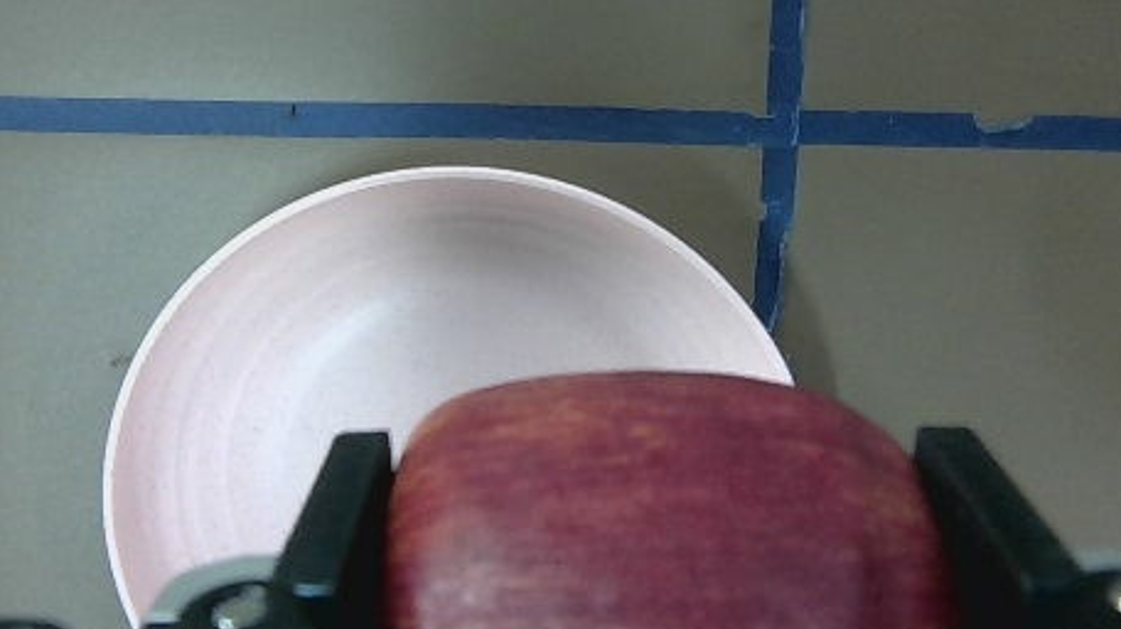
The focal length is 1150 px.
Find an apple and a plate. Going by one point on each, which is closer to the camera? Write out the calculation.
Apple: at (664, 583), depth ≈ 12.1 cm
Plate: at (409, 288), depth ≈ 32.4 cm
Comparison: 12.1 < 32.4
Closer to the camera: apple
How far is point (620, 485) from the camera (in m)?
0.128
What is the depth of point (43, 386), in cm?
33.7
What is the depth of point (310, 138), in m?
0.323
